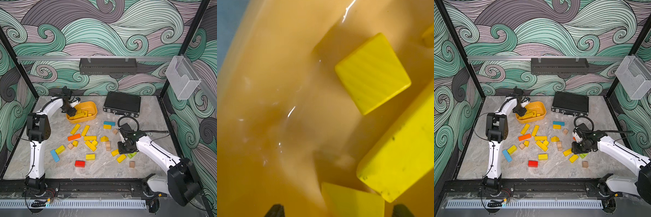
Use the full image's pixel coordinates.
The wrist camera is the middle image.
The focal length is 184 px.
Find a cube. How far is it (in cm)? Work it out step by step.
Location: (372, 72)
Opposite edges: (346, 90), (397, 57)
Span in the image = sqrt((397 - 346)^2 + (90 - 57)^2) = 61 px
Real span: about 3.0 cm
Distance from the camera = focal length * real span / span in the image = 184 * 3.0 / 61 = 9.0 cm
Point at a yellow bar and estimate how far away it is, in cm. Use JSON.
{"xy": [433, 124], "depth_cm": 10.2}
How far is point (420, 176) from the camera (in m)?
0.109
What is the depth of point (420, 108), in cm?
10.2
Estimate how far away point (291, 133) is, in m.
0.137
